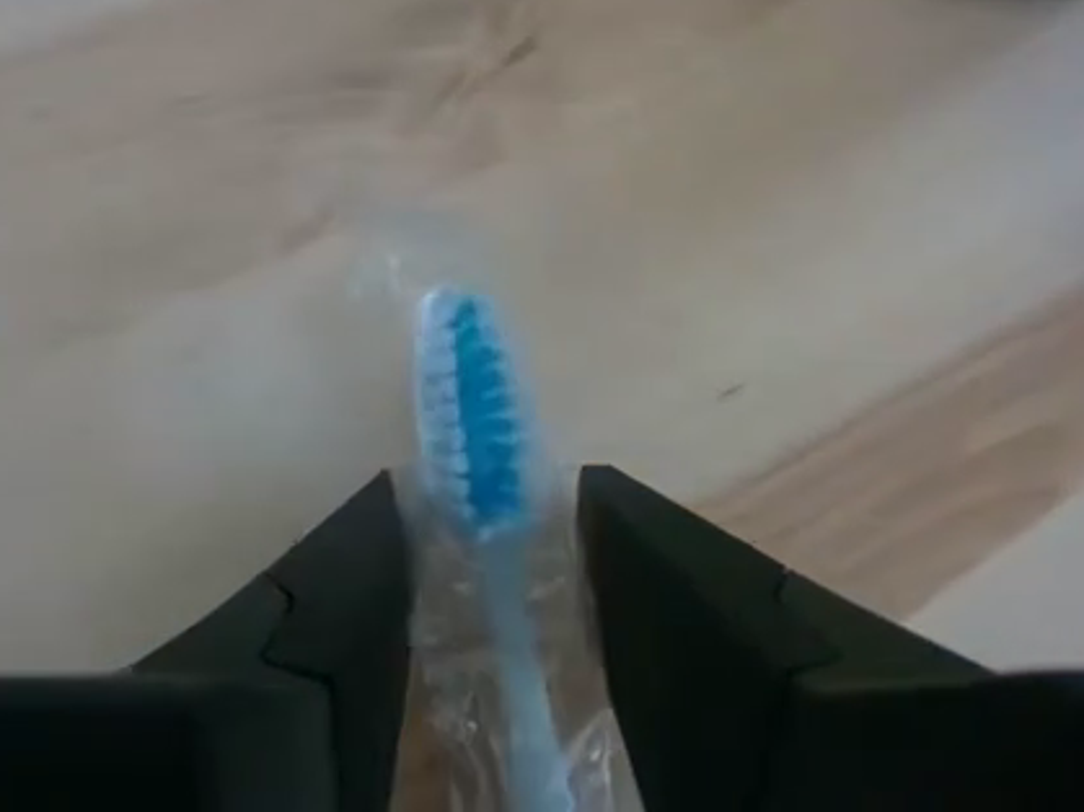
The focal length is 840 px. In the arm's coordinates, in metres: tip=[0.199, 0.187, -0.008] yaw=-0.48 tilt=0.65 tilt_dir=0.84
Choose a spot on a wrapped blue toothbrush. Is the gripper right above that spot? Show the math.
Wrapped blue toothbrush: at (474, 409)
Where the gripper would land: (504, 500)
Gap right in the image ≈ -0.006 m
Gap up in the image ≈ 0.011 m
Image right, in the arm's axes = (cos(yaw), sin(yaw)) = (cos(-0.48), sin(-0.48)) = (0.887, -0.462)
Image up, in the arm's axes = (-sin(yaw), cos(yaw)) = (0.462, 0.887)
Move = gap right * image right + gap up * image up = -0.006 * (0.887, -0.462) + 0.011 * (0.462, 0.887) = (0.000, 0.013) m
Goal = tip + move = (0.199, 0.187) + (0.000, 0.013) = (0.199, 0.200) m
Length of the move = sqrt(0.000^2 + 0.013^2) = 0.013 m
Lined up (within 0.02 m)? 0.013 < 0.02, so yes
